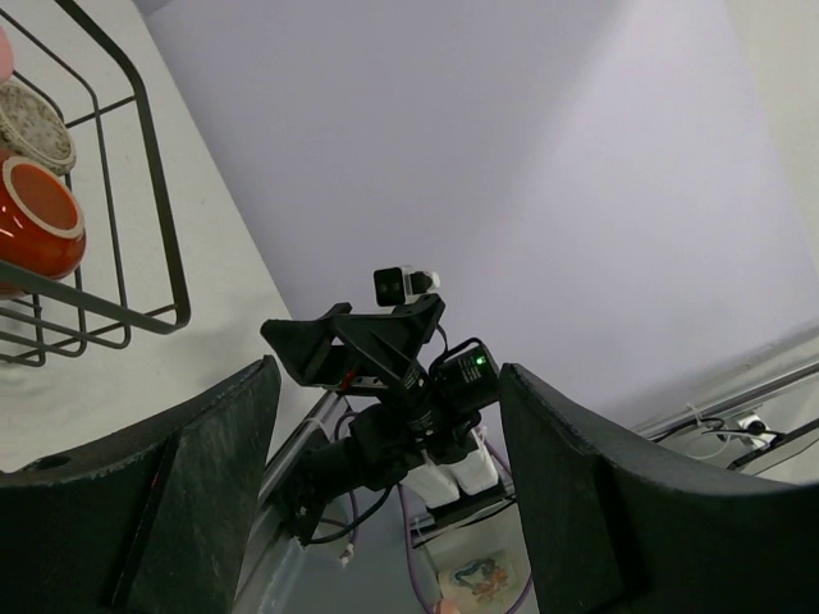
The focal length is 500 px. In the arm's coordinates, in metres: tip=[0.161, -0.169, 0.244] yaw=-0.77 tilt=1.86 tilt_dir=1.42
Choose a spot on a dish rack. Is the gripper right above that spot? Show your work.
Dish rack: at (46, 325)
Going straight down, the gripper lands: left of the image
Error right in the image ≈ -0.077 m (measured in the arm's xy plane; from this camera angle, the point appears right of the landing spot)
Error up in the image ≈ 0.147 m
Image right, in the arm's axes = (cos(yaw), sin(yaw)) = (cos(-0.77), sin(-0.77)) = (0.718, -0.696)
Image up, in the arm's axes = (-sin(yaw), cos(yaw)) = (0.696, 0.718)
Move = error right * image right + error up * image up = -0.077 * (0.718, -0.696) + 0.147 * (0.696, 0.718) = (0.047, 0.159) m
New position = tip + move = (0.161, -0.169) + (0.047, 0.159) = (0.208, -0.010) m
Length of the move = sqrt(0.047^2 + 0.159^2) = 0.166 m
Lined up (within 0.02 m)? 0.166 >= 0.02, so no
